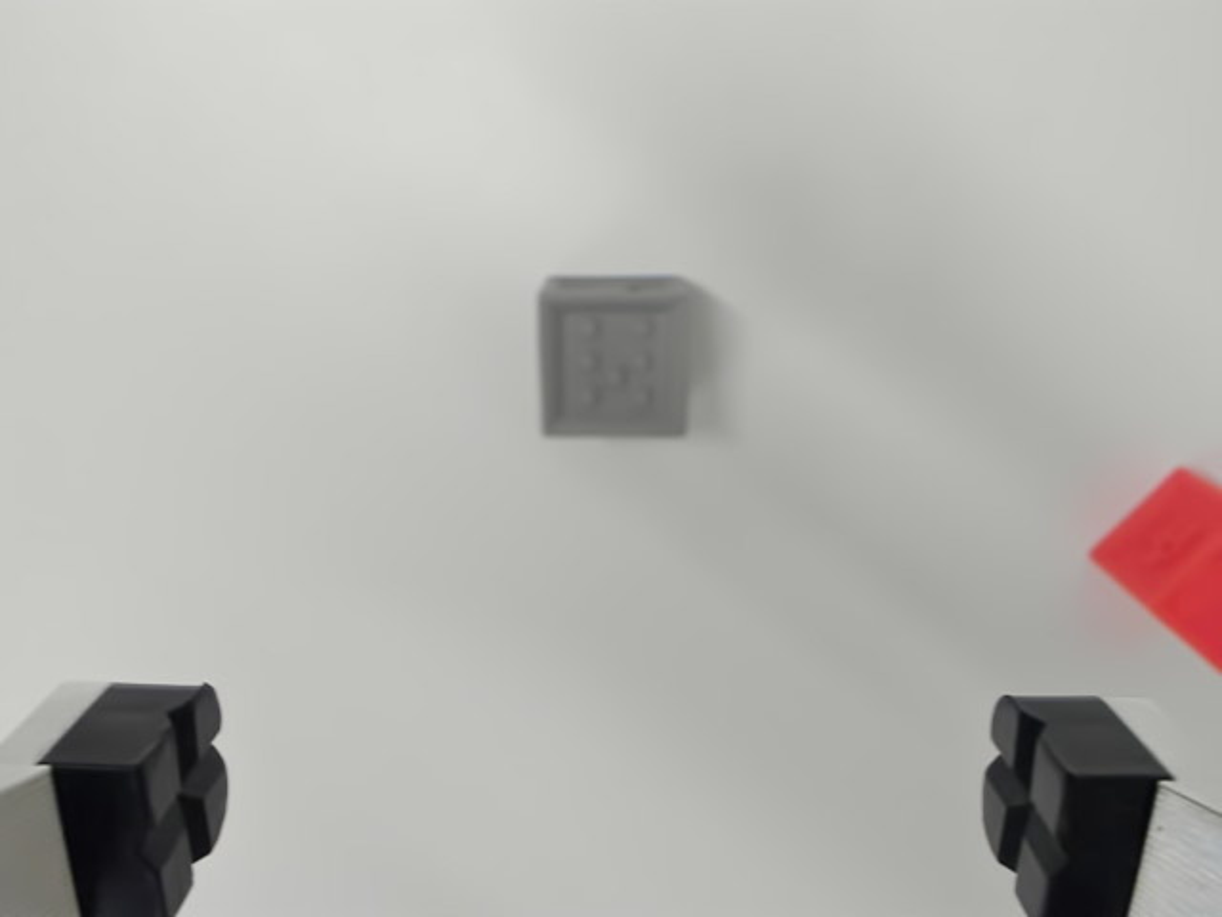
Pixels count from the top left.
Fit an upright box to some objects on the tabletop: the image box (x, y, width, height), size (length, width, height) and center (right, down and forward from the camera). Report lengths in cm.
1. gray square block: [538, 277, 157, 159], [5.4, 5.3, 5.2], [0.2, -4.2, 37.7] cm

